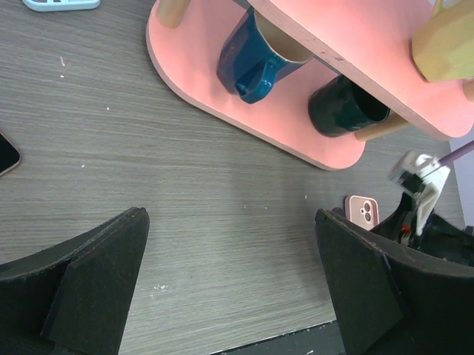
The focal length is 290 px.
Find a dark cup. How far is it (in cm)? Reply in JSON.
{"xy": [343, 109], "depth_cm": 39.6}
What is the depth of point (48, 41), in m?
0.311
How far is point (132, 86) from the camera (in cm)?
34.8
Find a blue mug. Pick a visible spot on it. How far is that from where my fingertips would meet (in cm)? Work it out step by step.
Where the fingertips would meet: pixel (231, 214), depth ≈ 14.9 cm
Blue mug: pixel (259, 55), depth ≈ 29.3 cm
Forward = object depth - fingertip depth = 29.3 - 14.9 = 14.4 cm
Right of the fingertips ≈ 2.5 cm
Down from the fingertips ≈ -14.4 cm
Total distance = √(forward² + right² + down²) = √(14.4² + 2.5² + (-14.4)²) = 20.5 cm
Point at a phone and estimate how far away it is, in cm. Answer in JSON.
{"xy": [361, 208], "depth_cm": 51.1}
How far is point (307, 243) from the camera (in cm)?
43.8
